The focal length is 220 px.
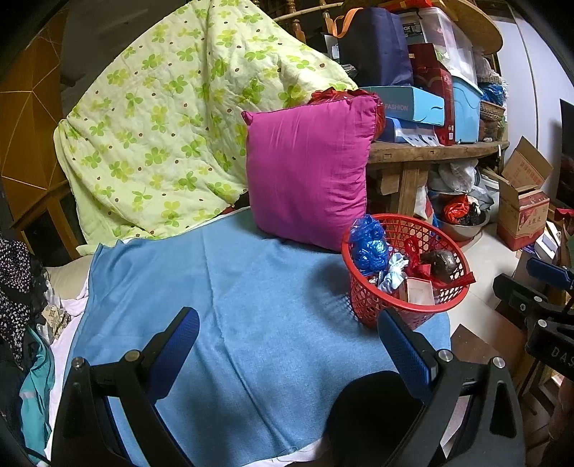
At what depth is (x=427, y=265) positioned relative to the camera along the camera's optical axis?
0.297 meters

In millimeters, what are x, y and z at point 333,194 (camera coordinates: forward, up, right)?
(444, 109, 97)

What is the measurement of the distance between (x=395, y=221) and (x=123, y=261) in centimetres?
84.9

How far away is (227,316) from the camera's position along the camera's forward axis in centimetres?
42.6

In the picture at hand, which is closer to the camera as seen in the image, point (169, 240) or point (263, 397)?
point (263, 397)

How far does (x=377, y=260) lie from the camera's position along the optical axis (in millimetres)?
344

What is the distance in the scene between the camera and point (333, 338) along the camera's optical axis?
0.360m

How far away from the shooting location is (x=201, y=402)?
279 millimetres

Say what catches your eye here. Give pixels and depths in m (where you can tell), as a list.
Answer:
- green flowered quilt [172, 126]: 0.859 m
- blue cloth [251, 305]: 0.448 m
- crumpled blue plastic bag [368, 244]: 0.351 m
- magenta pillow [309, 172]: 0.452 m
- red mesh basket [373, 309]

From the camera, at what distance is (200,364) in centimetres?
33.8

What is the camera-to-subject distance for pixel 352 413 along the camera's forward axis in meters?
0.241

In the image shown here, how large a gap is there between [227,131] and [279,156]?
0.484m

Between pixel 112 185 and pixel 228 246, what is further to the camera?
pixel 112 185

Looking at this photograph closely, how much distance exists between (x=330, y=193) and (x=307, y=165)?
79 mm

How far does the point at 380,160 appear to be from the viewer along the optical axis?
478 millimetres

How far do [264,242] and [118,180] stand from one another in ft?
2.721

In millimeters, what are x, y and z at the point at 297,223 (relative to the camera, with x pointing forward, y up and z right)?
(532, 55, 25)

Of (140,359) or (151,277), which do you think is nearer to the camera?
(140,359)
